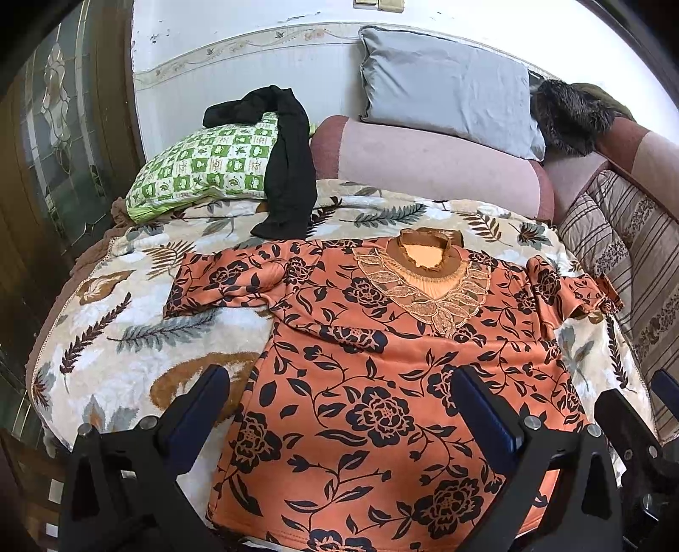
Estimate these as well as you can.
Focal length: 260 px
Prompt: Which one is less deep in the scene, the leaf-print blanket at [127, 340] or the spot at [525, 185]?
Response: leaf-print blanket at [127, 340]

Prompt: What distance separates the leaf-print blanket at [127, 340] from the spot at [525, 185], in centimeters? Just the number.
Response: 103.0

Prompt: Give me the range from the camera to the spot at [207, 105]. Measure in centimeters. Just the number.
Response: 76.0

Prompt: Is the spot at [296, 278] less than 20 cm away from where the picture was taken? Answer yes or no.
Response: no

